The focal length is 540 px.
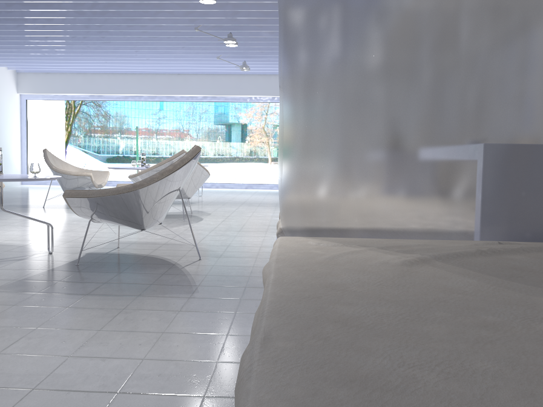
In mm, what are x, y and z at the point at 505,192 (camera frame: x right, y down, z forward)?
(875, -43, 2019)

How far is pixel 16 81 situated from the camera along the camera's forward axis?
1152cm

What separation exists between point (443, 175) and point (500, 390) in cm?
149

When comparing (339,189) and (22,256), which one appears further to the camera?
(22,256)

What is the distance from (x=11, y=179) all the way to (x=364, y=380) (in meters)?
2.97

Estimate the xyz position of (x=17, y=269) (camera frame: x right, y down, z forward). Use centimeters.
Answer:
(-150, 39, 315)

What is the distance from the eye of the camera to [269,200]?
341 inches

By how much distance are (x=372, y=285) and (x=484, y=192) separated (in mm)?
1038

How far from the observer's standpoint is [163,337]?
2.01 metres

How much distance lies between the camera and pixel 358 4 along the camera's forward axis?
6.60ft

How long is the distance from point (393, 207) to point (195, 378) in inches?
38.6

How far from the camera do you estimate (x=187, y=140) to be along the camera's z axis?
43.6 feet

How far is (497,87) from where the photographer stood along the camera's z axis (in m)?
2.00

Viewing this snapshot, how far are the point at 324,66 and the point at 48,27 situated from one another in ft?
22.3

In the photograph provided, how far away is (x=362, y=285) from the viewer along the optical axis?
3.93ft

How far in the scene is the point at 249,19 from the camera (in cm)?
711

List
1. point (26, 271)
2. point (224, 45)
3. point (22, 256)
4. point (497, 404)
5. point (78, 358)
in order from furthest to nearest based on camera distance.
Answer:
1. point (224, 45)
2. point (22, 256)
3. point (26, 271)
4. point (78, 358)
5. point (497, 404)

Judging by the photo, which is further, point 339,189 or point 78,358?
point 339,189

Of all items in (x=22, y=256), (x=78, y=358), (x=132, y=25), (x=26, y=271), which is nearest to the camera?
(x=78, y=358)

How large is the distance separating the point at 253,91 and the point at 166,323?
31.6 ft

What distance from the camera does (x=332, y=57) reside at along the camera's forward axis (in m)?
2.02

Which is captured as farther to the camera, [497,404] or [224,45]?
[224,45]

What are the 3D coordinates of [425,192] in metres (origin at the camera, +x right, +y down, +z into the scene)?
(0.59, -0.04, 2.06)
